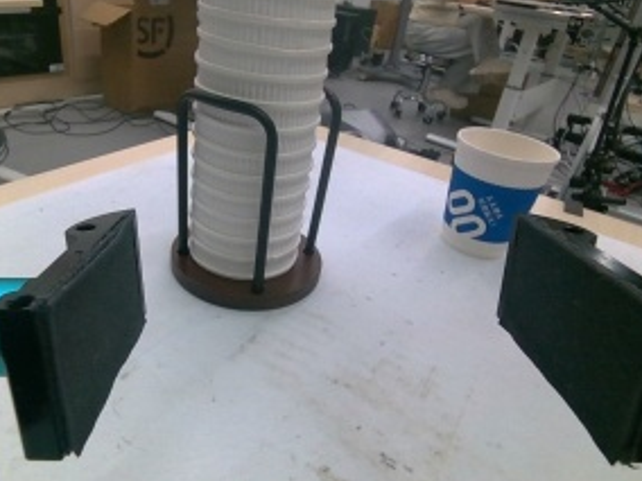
Which side of the cup would you tap to send it away from the middle of the picture, right or left? Answer in JSON.
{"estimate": "left"}
To push the cup off the nearer of the photo's left and right edges, which side of it do I poke, left or right? Answer in JSON.
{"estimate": "left"}
